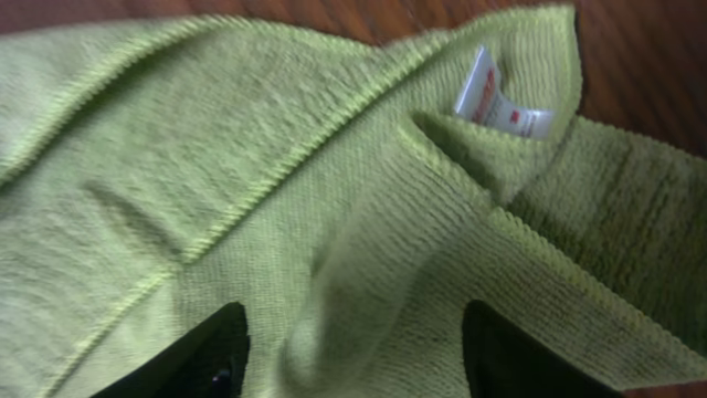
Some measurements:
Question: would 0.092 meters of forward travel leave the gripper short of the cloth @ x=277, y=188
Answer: No.

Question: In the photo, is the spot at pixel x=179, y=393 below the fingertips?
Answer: Yes.

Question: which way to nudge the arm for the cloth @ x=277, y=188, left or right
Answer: Left.

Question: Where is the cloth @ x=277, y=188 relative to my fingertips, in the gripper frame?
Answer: Left 0.025 meters, up 0.023 meters and forward 0.040 meters.

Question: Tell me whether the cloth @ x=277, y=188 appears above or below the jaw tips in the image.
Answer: Above.

